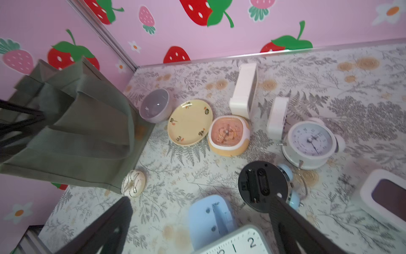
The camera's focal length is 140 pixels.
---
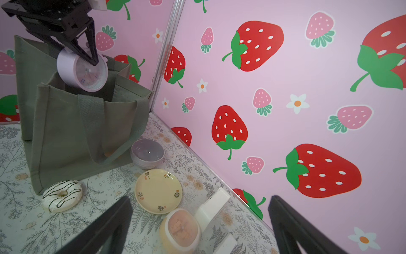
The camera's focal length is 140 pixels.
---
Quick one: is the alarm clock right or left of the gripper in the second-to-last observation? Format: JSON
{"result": "right"}
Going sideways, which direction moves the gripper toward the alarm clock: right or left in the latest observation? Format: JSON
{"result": "left"}
